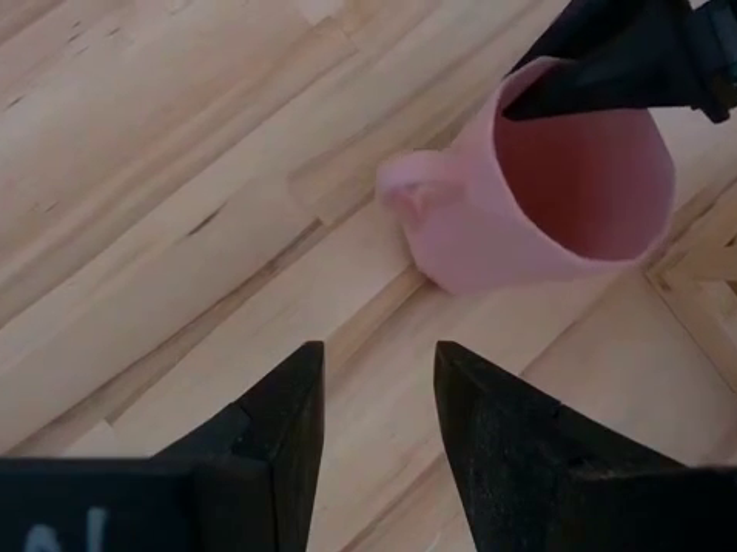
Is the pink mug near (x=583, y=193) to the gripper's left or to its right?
Right

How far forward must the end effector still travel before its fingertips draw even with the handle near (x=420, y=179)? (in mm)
105 mm

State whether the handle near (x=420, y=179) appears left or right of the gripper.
Right

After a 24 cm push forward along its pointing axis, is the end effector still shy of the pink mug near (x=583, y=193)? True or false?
False

